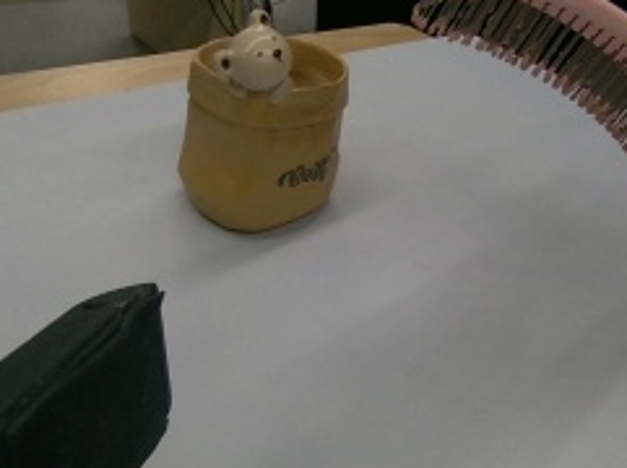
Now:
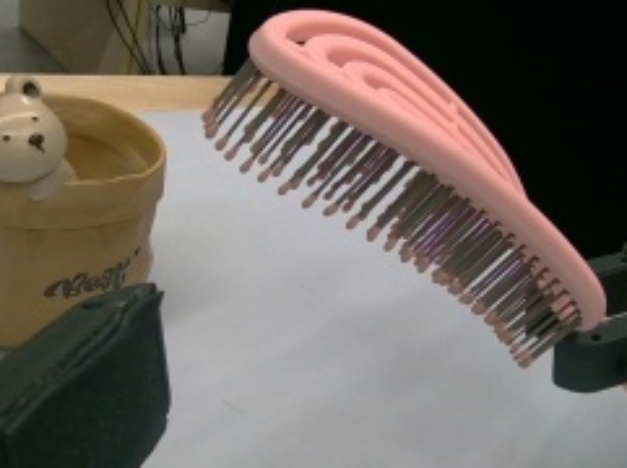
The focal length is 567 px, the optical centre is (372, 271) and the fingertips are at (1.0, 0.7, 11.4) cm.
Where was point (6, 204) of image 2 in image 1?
[254, 109]
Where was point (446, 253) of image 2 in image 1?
[590, 78]
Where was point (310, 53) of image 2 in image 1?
out of view
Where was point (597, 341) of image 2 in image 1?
out of view
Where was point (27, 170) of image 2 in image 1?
[270, 79]
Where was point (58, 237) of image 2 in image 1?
[287, 135]
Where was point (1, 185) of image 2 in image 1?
[251, 95]
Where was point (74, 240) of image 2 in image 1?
[296, 137]
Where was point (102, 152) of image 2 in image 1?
[296, 78]
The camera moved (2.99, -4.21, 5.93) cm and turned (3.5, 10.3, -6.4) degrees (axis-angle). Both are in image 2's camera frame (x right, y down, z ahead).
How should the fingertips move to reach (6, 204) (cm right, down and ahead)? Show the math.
Same point in image 1: (254, 109)
Lens distortion: small
Corrected for the turn = (254, 109) rotated by (-3.5, -10.3, 6.4) degrees = (164, 120)
Disparity in x = 164 - 6 = 158 px
Pixels from centre = 164 - 372 = -208 px
Depth = (focal length × move right - pixels from centre × move ahead) / disparity = (567 × 2.99 - (-208) × 5.93) / 158 = (1695.33 - (-1233.44)) / 158 = 2928.77 / 158 = 18.5 cm
Right of the camera ≈ -12.1 cm
Down from the camera ≈ -2.2 cm
From the fingertips = (right, down, depth) - fingertips = (-12.1, -2.2, 18.5) - (1.0, 0.7, 11.4) = (-13.1, -2.9, 7.1) cm
Between the fingers? no
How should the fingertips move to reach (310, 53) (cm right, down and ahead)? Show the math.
Same point in image 1: out of view, so can't triangulate
Depth by eye ≈ 12.2 cm
Right of the camera = (x - centre x) × depth / focal length = (310 - 372) × 12.2 / 567 = -1.3 cm
Down from the camera = (y - centre y) × depth / focal length = (53 - 271) × 12.2 / 567 = -4.7 cm
From the fingertips = (right, down, depth) - fingertips = (-1.3, -4.7, 12.2) - (1.0, 0.7, 11.4) = (-2.3, -5.4, 0.8) cm
Between the fingers? no
